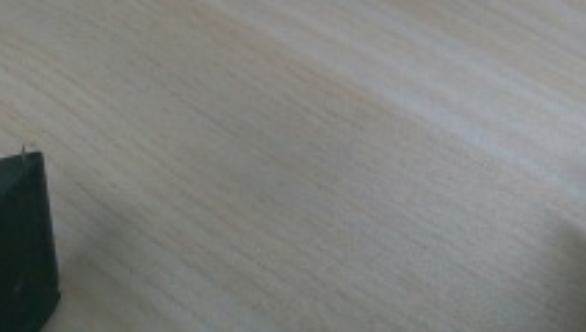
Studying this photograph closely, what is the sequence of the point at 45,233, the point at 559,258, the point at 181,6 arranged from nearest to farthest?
1. the point at 45,233
2. the point at 559,258
3. the point at 181,6

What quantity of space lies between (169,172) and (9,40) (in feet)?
0.148

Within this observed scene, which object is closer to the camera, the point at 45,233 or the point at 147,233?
the point at 45,233

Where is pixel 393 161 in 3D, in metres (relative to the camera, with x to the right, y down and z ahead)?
(0.018, -0.001, 0.108)

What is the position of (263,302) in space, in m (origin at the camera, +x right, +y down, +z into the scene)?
(-0.005, 0.022, 0.097)

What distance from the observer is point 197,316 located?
9.6 centimetres

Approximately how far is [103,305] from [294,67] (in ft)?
0.180

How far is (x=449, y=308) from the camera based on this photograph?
97mm

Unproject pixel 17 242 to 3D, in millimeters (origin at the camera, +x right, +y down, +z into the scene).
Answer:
(-33, 9, 72)

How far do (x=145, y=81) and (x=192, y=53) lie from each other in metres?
0.011

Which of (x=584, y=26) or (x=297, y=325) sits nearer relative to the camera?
(x=297, y=325)

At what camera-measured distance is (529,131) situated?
11.1cm

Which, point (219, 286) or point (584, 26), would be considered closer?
point (219, 286)

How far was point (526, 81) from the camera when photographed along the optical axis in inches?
4.53

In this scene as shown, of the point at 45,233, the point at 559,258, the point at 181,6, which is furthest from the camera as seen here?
the point at 181,6

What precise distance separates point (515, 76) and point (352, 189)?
0.040 meters

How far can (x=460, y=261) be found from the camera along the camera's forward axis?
10.0 cm

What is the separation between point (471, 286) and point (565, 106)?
0.040 m

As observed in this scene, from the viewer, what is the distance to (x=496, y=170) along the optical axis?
10.7cm

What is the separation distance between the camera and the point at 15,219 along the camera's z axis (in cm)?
7.2

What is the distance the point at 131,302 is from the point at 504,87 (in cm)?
7.8

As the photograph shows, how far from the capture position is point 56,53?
0.382 feet

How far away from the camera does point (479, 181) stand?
106mm
